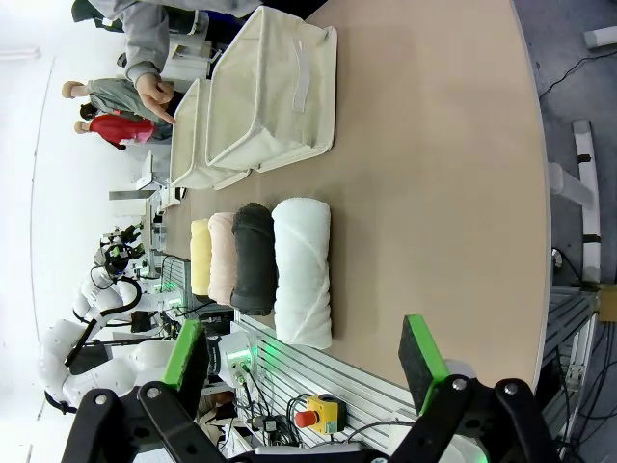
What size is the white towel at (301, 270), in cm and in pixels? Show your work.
Real size ≈ 20.7 cm
Edges: (301, 198), (302, 344)
Apparent size = sqrt((302 - 301)^2 + (344 - 198)^2) = 146 px
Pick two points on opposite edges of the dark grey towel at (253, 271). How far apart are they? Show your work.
Real size ≈ 20.8 cm
Edges: (252, 315), (255, 204)
Apparent size = sqrt((255 - 252)^2 + (315 - 204)^2) = 111 px
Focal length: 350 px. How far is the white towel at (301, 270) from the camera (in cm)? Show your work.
Distance = focal length * real size / apparent size = 350 * 20.7 / 146 = 49.6 cm
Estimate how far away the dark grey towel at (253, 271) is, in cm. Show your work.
Distance = focal length * real size / apparent size = 350 * 20.8 / 111 = 65.6 cm
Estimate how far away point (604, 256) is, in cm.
79.8
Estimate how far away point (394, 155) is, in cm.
40.9
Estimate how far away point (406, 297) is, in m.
0.39
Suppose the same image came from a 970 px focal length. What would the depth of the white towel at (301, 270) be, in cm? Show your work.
Distance = focal length * real size / apparent size = 970 * 20.7 / 146 = 137.5 cm
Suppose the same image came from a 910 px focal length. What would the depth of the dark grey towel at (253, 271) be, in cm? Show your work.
Distance = focal length * real size / apparent size = 910 * 20.8 / 111 = 170.5 cm
